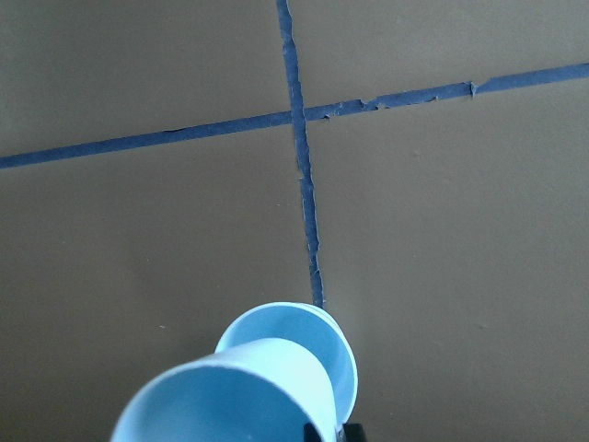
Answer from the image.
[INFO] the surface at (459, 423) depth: 28.8 centimetres
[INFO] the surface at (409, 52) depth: 31.0 centimetres
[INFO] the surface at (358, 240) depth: 30.6 centimetres
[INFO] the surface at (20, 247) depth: 34.2 centimetres
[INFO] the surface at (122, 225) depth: 33.1 centimetres
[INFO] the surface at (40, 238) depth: 34.0 centimetres
